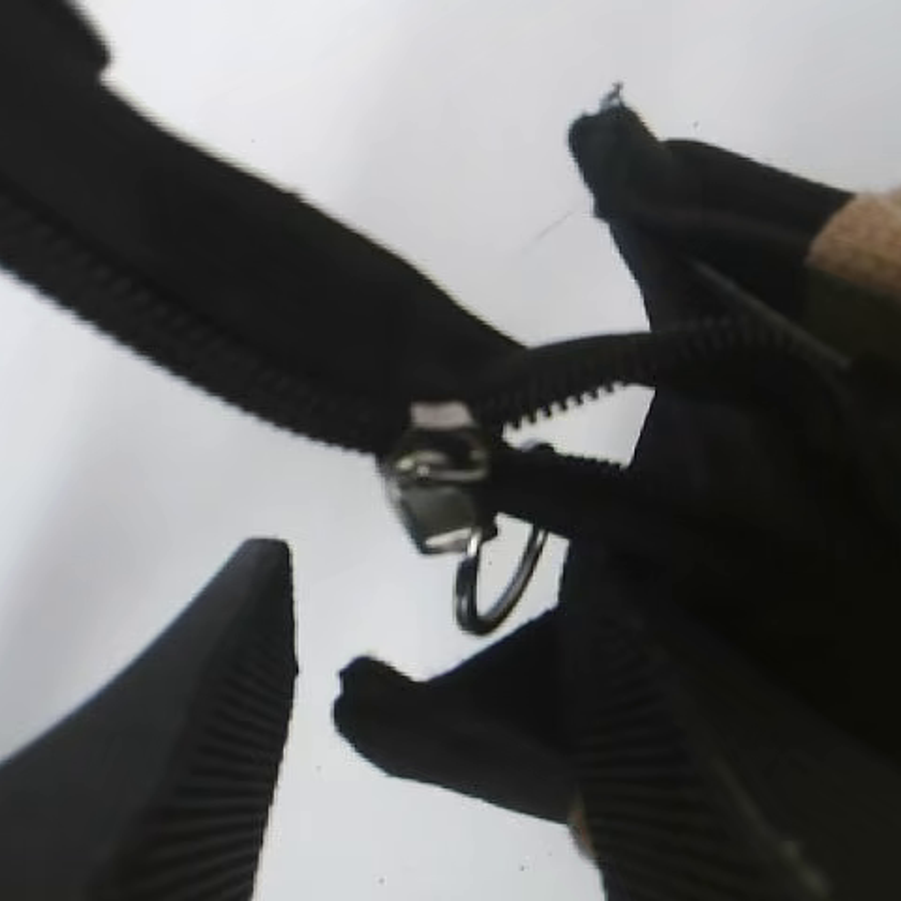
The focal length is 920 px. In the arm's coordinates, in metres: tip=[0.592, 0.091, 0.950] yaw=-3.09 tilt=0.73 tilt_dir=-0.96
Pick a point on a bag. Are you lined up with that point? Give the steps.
Bag: pixel (766, 689)
Where the gripper would land if it went straight down: (668, 589)
Error right in the image ≈ 0.044 m
Error up in the image ≈ -0.006 m
Image right, in the arm's axes = (cos(yaw), sin(yaw)) = (cos(-3.09), sin(-3.09)) = (-0.999, -0.052)
Image up, in the arm's axes = (-sin(yaw), cos(yaw)) = (0.052, -0.999)
Move = error right × image right + error up × image up = 0.044 × (-0.999, -0.052) + (-0.006) × (0.052, -0.999) = (-0.044, 0.004) m
Target = tip + move = (0.592, 0.091) + (-0.044, 0.004) = (0.548, 0.095) m
Length of the move = √((-0.044)² + 0.004²) = 0.044 m
Lined up (within 0.02 m)? 0.044 ≥ 0.02, so no
